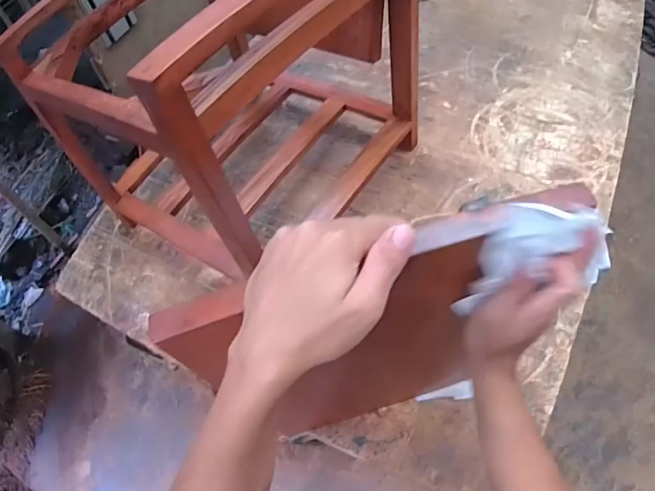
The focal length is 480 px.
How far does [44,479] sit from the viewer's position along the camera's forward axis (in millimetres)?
1636

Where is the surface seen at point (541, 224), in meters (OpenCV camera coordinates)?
(0.161, -0.020, 0.336)

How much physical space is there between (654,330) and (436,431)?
137.1 cm

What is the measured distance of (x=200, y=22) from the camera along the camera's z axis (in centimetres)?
38.1

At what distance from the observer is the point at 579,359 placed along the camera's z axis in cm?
147.2

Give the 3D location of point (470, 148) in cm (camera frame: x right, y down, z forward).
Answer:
(28.0, -20.2, 91.7)

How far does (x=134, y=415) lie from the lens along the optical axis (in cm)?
170.4

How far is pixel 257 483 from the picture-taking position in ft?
1.030

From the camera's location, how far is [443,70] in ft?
3.503

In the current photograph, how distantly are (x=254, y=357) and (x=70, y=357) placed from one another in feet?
6.683

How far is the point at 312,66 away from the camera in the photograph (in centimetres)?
113.2

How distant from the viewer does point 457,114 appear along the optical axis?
976mm

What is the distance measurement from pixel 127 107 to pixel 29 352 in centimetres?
203.0

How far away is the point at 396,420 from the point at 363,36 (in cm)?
59.0

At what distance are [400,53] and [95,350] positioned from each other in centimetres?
183.4

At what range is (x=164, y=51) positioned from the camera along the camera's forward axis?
369mm

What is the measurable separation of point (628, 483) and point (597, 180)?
115.2cm

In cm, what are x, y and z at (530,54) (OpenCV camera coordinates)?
(49.5, -51.5, 107.6)
